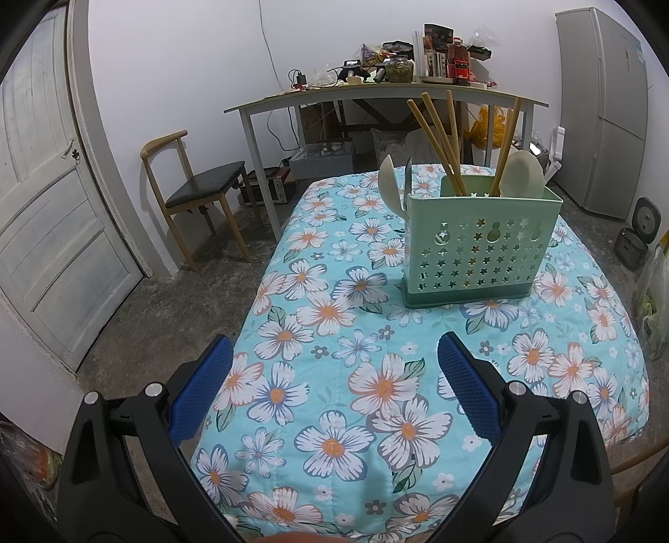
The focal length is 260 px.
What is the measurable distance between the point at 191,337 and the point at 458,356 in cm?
106.1

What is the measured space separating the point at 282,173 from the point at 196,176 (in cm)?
58.4

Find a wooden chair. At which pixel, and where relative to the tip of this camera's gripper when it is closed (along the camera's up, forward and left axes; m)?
(192, 196), offset (0.344, 0.841, 0.627)

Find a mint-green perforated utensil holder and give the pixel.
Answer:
[480,247]

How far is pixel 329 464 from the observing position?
0.559 ft

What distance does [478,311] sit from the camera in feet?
0.869

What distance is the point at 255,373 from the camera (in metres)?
0.246

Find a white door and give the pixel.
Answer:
(45, 217)

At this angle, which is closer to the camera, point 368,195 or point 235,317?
point 368,195

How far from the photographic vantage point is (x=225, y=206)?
3.340ft

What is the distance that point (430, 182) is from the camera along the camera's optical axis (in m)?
0.509

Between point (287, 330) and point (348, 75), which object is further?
point (348, 75)

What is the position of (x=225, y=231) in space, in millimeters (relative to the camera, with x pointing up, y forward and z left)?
(218, 1489, 689)

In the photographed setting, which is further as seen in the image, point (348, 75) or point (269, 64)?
point (269, 64)

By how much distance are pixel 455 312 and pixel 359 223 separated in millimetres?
230

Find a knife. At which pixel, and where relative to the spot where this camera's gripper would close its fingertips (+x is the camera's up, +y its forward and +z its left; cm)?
[407,181], offset (11.8, 10.3, -7.0)

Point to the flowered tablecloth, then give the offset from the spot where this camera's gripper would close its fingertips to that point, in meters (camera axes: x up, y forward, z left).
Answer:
(356, 368), offset (-0.067, 0.112, -0.020)

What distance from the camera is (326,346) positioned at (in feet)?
0.873

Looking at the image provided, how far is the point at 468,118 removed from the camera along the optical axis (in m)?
1.481

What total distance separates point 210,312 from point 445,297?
98.4 cm

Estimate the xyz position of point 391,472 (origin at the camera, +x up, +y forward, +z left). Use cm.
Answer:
(-16.9, 15.7, -4.6)

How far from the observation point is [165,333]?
3.029 feet
